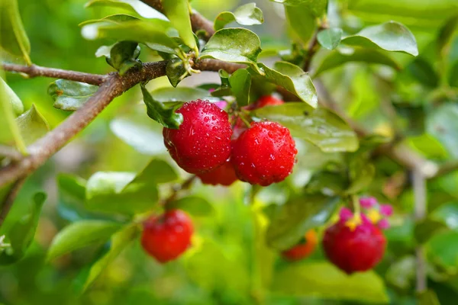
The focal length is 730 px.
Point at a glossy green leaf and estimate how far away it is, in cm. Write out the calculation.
Pixel: (313, 126)
Endpoints: (256, 109), (358, 144)
Size in the image = √((358 - 256)² + (144 - 109)²) = 108 px
Physical size ≈ 3.5 cm
Distance from the camera = focal length × physical size / size in the image = 730 × 3.5 / 108 = 23.7 cm
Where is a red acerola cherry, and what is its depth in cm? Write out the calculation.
Pixel: (200, 137)
Endpoints: (190, 172), (210, 103)
Size in the image = √((210 - 190)² + (172 - 103)²) = 72 px
Physical size ≈ 2.0 cm
Distance from the camera = focal length × physical size / size in the image = 730 × 2.0 / 72 = 20.3 cm
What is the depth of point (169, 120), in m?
0.194
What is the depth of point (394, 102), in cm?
33.4
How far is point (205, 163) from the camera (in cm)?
20.6
